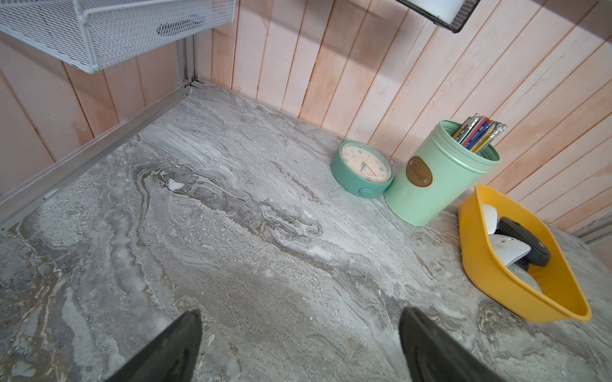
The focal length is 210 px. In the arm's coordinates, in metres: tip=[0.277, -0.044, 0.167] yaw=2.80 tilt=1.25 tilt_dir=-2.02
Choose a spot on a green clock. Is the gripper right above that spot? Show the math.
Green clock: pixel (362, 173)
Spot straight below the gripper: (250, 368)
Gap right in the picture ≈ 0.158 m
Gap up in the picture ≈ 0.275 m
Picture right, in the arm's axes = (cos(yaw), sin(yaw)) = (cos(2.80), sin(2.80)) = (-0.942, 0.335)
Picture up, in the arm's axes = (-sin(yaw), cos(yaw)) = (-0.335, -0.942)
Move = gap right · picture right + gap up · picture up = 0.158 · (-0.942, 0.335) + 0.275 · (-0.335, -0.942) = (-0.241, -0.206) m
Target = tip + move = (0.277, -0.044) + (-0.241, -0.206) = (0.036, -0.250) m
Length of the move = √((-0.241)² + (-0.206)²) = 0.317 m
Lined up (within 0.02 m)? 0.317 ≥ 0.02, so no
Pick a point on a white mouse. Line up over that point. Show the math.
White mouse: pixel (511, 248)
Spot straight below the gripper: (250, 368)
Gap right in the picture ≈ 0.400 m
Gap up in the picture ≈ 0.157 m
Picture right, in the arm's axes = (cos(yaw), sin(yaw)) = (cos(2.80), sin(2.80)) = (-0.942, 0.335)
Picture up, in the arm's axes = (-sin(yaw), cos(yaw)) = (-0.335, -0.942)
Move = gap right · picture right + gap up · picture up = 0.400 · (-0.942, 0.335) + 0.157 · (-0.335, -0.942) = (-0.429, -0.014) m
Target = tip + move = (0.277, -0.044) + (-0.429, -0.014) = (-0.152, -0.058) m
Length of the move = √((-0.429)² + (-0.014)²) = 0.429 m
Lined up to begin with (within 0.02 m)? 0.429 ≥ 0.02, so no
